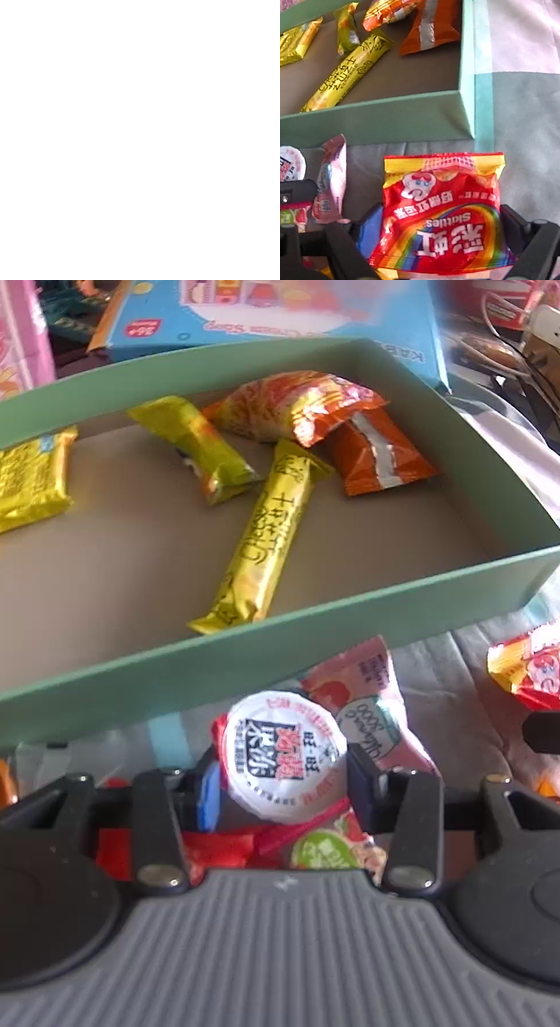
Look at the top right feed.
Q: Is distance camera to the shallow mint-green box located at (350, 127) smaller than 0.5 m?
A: Yes
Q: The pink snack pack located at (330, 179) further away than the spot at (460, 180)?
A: Yes
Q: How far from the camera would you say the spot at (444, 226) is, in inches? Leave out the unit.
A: 5.0
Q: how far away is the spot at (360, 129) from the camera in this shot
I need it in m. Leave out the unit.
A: 0.198
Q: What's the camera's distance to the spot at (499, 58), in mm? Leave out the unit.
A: 222
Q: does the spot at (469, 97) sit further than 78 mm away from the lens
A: Yes
